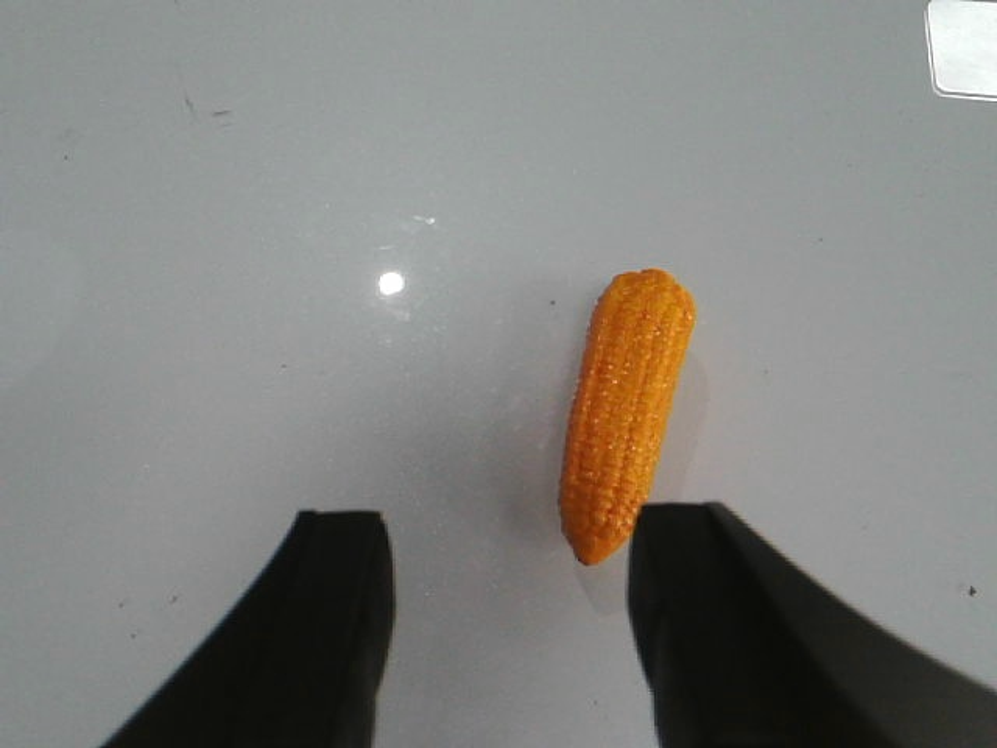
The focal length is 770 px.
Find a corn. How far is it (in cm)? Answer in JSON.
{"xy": [627, 409], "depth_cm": 32.7}
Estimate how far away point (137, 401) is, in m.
0.383
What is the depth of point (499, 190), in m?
0.427
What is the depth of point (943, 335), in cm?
37.5
